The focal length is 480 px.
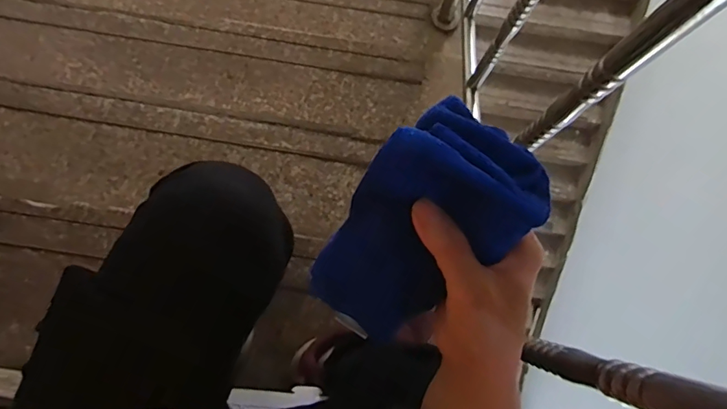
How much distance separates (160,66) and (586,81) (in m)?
1.204

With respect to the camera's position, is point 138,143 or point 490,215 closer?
point 490,215

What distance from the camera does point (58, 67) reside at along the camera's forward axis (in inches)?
51.04

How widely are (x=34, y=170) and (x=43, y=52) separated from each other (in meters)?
0.420

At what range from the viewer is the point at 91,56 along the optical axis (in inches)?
51.37

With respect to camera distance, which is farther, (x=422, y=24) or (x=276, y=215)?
(x=422, y=24)

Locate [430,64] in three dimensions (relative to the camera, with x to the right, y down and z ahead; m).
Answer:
(0.185, -0.386, 1.333)

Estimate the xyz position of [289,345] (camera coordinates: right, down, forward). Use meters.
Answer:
(-0.129, 0.246, 0.842)

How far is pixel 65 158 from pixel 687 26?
3.798 ft

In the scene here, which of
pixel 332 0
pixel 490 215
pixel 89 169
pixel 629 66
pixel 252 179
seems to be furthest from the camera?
pixel 332 0

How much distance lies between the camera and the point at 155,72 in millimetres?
1300

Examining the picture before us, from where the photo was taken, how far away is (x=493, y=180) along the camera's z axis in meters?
0.248

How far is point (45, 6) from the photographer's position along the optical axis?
1349mm

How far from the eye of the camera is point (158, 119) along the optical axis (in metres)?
1.085

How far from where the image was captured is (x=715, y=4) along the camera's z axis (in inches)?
10.29

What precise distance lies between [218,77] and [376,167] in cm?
113.3

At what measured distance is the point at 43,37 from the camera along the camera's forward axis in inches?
51.33

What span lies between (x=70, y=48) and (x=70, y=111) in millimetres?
339

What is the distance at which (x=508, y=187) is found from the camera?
9.81 inches

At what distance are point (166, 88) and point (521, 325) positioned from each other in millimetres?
1244

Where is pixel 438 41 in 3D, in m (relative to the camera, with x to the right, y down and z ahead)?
(0.242, -0.523, 1.552)

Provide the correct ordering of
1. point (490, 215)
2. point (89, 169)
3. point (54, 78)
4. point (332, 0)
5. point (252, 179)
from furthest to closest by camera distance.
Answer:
point (332, 0) > point (54, 78) > point (89, 169) > point (252, 179) > point (490, 215)

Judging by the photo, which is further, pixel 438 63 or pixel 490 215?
pixel 438 63
